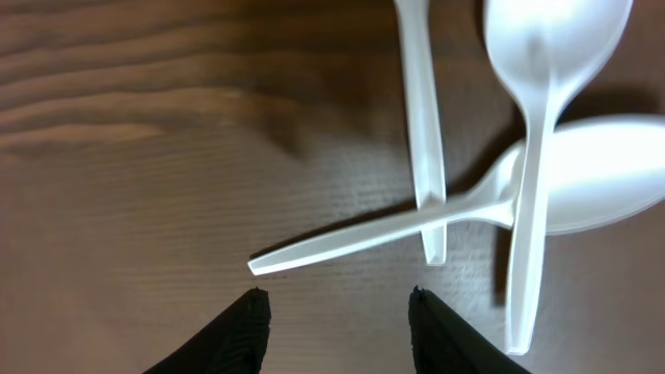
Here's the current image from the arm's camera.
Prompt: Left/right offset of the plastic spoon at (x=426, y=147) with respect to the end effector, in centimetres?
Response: It's 3.6 cm right.

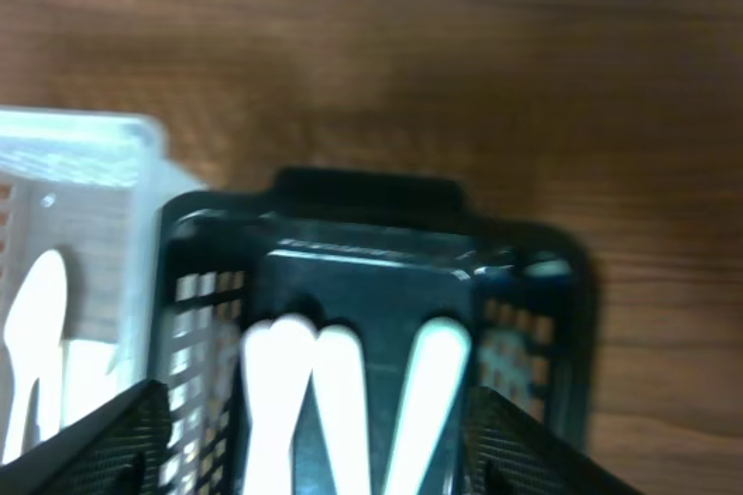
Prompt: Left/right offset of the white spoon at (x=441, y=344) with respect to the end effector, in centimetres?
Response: It's 5.4 cm right.

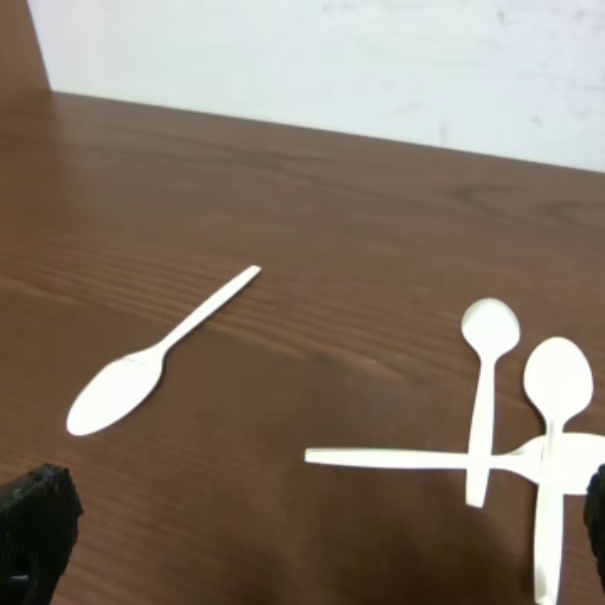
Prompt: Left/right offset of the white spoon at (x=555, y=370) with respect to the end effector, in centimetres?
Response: It's 13.6 cm right.

